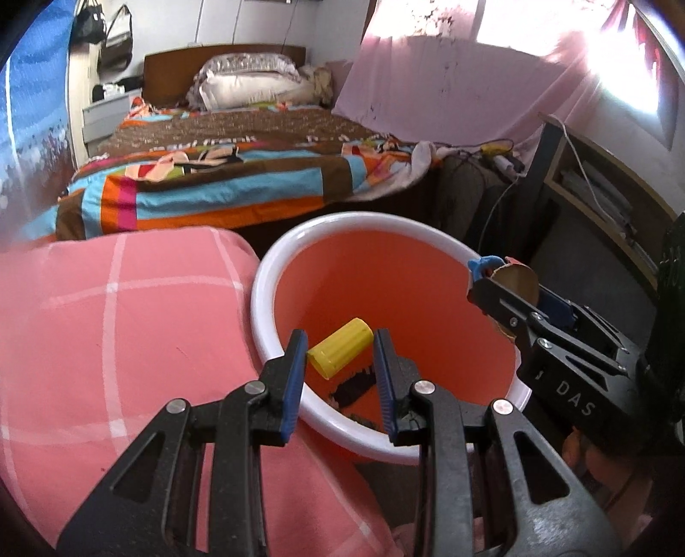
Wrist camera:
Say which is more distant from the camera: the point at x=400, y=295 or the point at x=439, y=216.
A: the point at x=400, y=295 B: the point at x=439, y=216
B
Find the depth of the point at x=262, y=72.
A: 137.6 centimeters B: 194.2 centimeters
A
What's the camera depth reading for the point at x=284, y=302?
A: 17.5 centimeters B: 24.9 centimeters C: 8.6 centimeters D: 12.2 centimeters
B
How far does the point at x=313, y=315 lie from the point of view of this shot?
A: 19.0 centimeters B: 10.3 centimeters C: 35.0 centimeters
C
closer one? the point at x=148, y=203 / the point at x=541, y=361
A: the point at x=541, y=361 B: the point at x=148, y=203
A
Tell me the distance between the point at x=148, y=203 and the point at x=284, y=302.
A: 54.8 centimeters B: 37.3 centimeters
B
